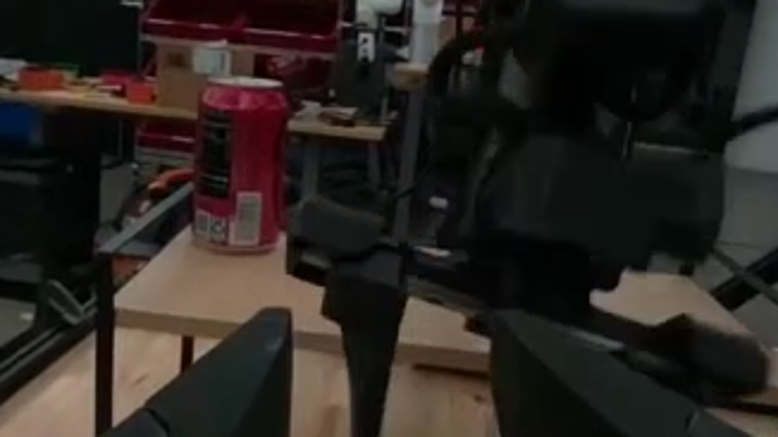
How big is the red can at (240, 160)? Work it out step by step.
Physical span ≈ 12.5 cm
Edge pixels: (234, 250), (246, 76)
Span in the image = √((246 − 234)² + (250 − 76)²) = 174 px
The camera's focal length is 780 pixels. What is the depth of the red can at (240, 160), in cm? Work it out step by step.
Distance = focal length × physical span ÷ span in the image = 780 × 12.5 ÷ 174 = 56.0 cm
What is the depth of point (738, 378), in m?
0.27
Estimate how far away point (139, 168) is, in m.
3.43
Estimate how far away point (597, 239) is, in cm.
25.4
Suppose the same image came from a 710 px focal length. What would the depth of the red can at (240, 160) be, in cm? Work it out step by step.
Distance = focal length × physical span ÷ span in the image = 710 × 12.5 ÷ 174 = 51.0 cm
